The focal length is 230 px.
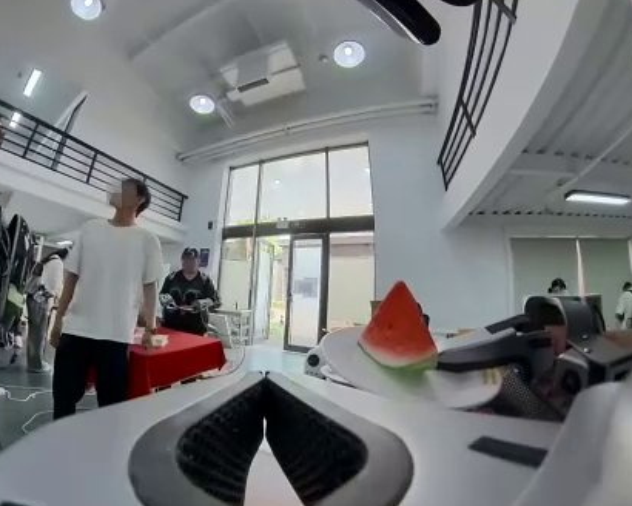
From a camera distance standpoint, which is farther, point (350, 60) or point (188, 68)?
point (188, 68)

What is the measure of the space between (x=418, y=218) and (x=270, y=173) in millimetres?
3443

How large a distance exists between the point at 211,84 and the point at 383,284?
228.51 inches

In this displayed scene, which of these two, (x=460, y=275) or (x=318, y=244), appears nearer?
(x=460, y=275)

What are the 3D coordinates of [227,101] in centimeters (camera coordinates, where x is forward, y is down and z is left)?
(462.0, -358.3, 190.5)

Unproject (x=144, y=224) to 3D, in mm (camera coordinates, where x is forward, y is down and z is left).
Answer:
(4105, -641, 3619)

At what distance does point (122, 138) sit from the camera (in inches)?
144.05

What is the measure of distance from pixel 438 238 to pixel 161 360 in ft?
14.287

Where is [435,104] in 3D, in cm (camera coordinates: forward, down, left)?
(413.7, -288.6, -246.7)

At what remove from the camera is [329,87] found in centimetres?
481.4

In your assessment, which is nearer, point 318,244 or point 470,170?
point 470,170

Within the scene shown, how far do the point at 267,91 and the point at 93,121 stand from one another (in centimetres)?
367.8

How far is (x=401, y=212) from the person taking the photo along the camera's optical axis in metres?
4.323

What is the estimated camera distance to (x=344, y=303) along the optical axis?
454.2 cm

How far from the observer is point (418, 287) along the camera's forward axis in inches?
158.88

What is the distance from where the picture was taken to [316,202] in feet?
16.419

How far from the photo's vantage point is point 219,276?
514.9 cm

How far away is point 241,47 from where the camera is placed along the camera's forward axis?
3746 mm

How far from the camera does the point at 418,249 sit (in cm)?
414.4

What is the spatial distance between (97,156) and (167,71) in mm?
2585

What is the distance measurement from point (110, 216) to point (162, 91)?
356.0cm
